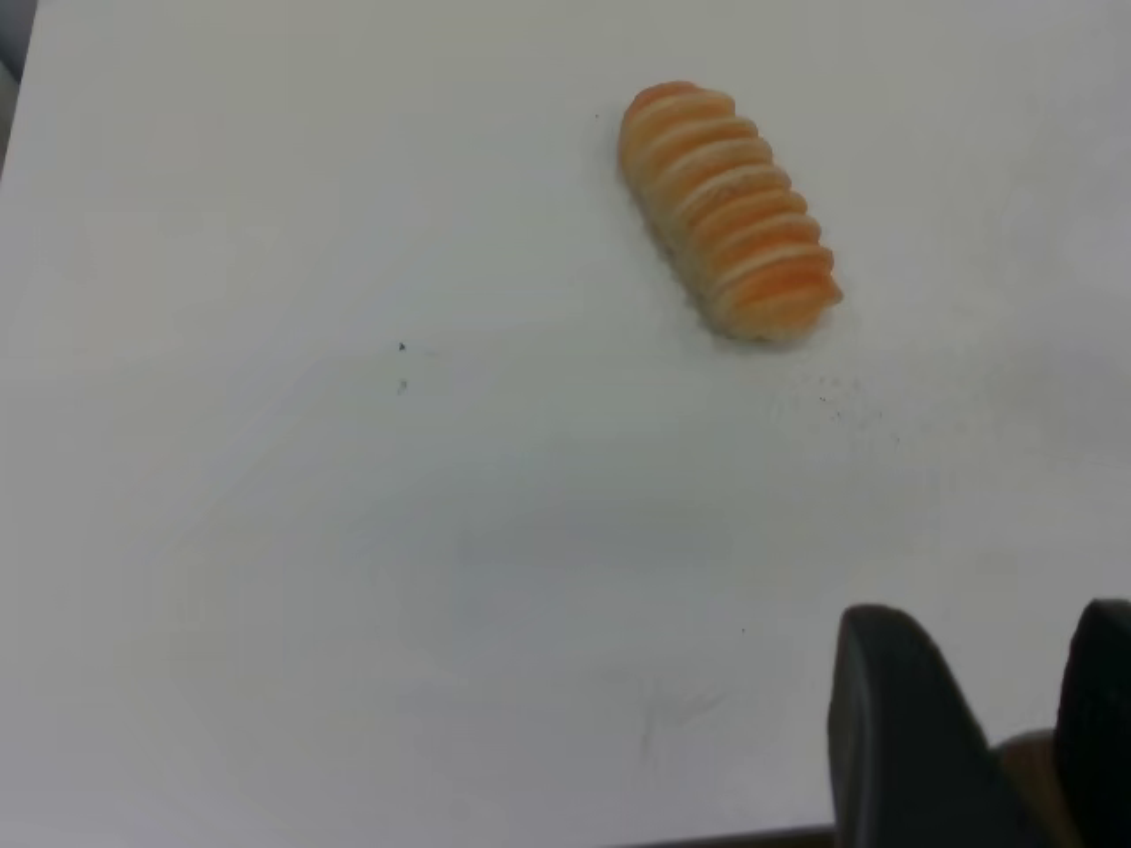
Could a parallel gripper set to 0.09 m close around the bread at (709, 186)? yes
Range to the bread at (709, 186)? I'd say 464 mm.
